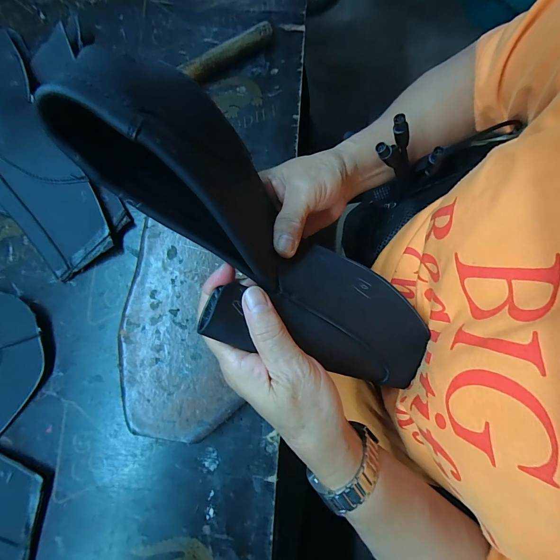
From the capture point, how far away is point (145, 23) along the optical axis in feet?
1.252

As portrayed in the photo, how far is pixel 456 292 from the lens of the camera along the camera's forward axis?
21.2cm

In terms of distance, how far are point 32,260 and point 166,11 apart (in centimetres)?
35.6

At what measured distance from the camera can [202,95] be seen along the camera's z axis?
0.197m

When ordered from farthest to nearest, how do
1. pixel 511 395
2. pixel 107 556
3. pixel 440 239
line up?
pixel 107 556, pixel 440 239, pixel 511 395

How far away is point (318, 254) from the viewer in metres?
0.241

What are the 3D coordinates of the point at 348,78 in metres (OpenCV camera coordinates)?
(0.285, -0.834, 1.242)

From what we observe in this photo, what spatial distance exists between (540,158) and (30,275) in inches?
17.63

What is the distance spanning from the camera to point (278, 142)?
358mm

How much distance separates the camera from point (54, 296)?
31.8 centimetres

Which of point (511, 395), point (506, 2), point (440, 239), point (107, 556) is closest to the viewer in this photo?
point (511, 395)

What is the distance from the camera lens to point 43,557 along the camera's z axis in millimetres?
271

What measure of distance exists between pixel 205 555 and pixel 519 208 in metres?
0.374

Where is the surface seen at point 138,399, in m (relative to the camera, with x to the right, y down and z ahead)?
(-0.132, 0.112, 0.280)

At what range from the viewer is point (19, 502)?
0.273m

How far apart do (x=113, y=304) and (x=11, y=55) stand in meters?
0.318

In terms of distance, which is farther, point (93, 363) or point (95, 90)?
point (93, 363)

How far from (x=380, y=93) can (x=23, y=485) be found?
148.0 centimetres

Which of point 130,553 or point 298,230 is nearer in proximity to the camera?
point 298,230

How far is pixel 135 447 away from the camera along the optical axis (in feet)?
0.953

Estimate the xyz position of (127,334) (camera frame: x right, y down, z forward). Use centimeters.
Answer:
(-14.9, 5.3, 29.2)

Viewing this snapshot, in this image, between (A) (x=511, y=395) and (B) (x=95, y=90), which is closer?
(B) (x=95, y=90)

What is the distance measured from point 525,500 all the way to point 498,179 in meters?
0.181
